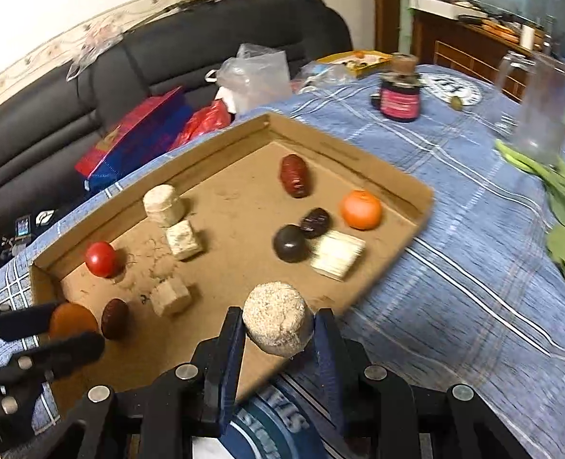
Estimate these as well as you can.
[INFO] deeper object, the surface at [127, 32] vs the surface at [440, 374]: The surface at [127, 32]
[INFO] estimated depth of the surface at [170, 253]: 233 mm
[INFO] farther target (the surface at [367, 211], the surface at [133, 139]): The surface at [133, 139]
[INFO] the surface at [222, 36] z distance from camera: 893 mm
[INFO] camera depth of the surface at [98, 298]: 209 mm
